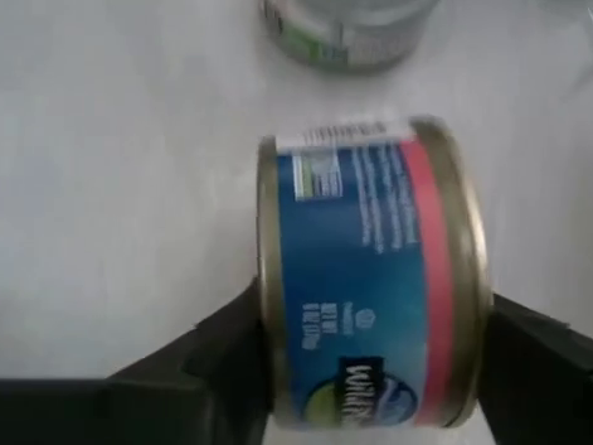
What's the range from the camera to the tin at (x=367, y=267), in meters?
Around 0.077 m.
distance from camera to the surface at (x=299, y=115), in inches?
Around 7.6 in.
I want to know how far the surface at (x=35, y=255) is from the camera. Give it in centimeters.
Around 16.5 cm.
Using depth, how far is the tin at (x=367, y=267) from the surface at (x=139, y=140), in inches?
Around 5.6 in.
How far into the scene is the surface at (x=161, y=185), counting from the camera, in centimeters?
Around 17.7 cm.
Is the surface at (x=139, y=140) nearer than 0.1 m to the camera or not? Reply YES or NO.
NO.
